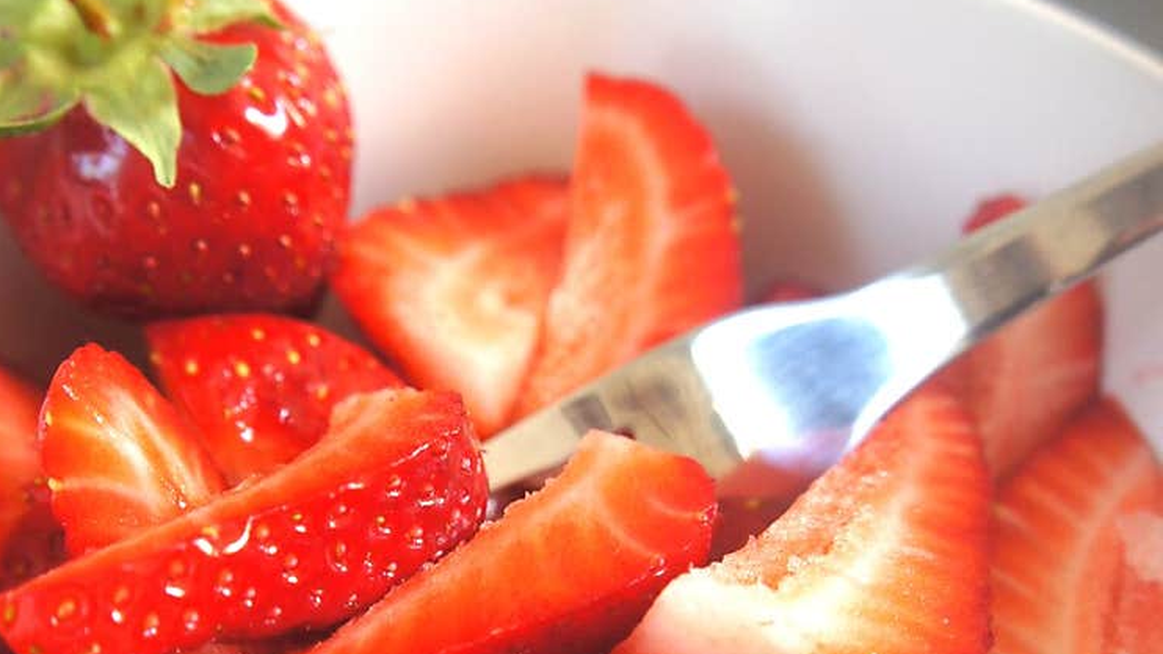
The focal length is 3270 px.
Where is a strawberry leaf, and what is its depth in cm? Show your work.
Location: (140, 110)
Edge pixels: (116, 69), (174, 182)
Size in the image = sqrt((174 - 116)^2 + (182 - 69)^2) = 127 px
Actual size ≈ 1.0 cm
Depth = focal length * actual size / size in the image = 3270 * 1.0 / 127 = 25.7 cm
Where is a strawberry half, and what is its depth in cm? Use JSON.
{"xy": [267, 545], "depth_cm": 24.3}
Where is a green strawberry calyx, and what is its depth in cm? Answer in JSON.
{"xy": [96, 25], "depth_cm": 26.5}
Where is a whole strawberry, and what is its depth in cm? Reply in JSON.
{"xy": [149, 116], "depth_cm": 26.1}
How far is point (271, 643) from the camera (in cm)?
25.0
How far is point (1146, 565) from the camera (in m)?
0.261
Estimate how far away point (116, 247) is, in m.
0.271
